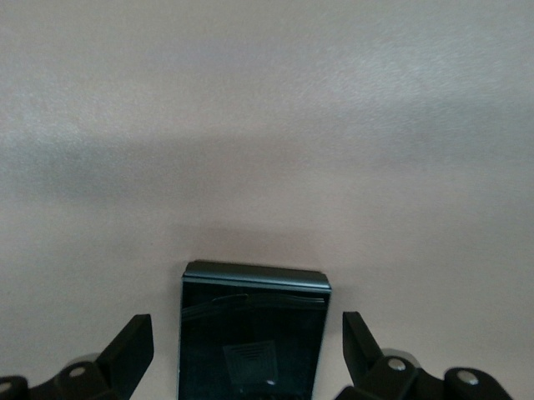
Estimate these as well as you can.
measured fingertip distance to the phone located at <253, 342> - 1.1 cm
